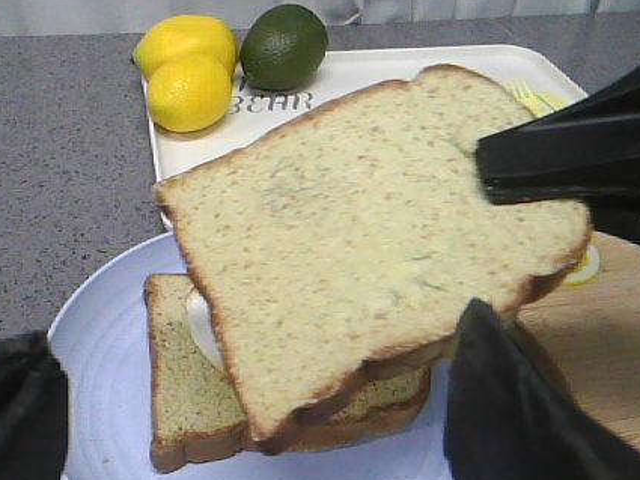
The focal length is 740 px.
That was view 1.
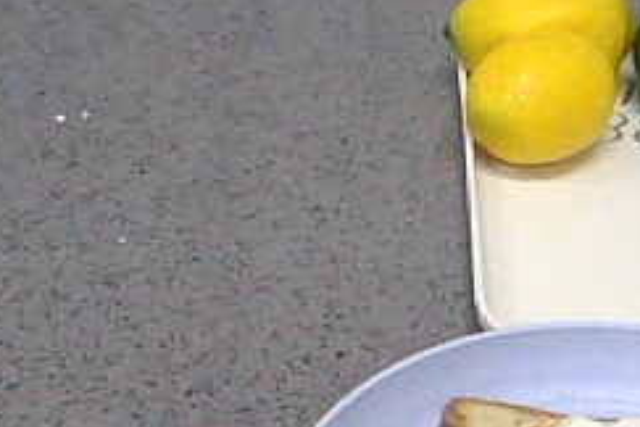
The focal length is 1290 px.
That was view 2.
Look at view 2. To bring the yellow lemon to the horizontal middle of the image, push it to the left.
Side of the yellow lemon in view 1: left.
